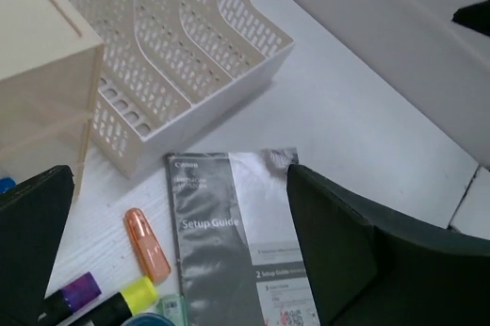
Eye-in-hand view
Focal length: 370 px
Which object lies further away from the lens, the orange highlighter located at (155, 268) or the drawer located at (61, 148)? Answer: It would be the orange highlighter.
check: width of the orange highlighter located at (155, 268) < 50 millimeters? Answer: Yes
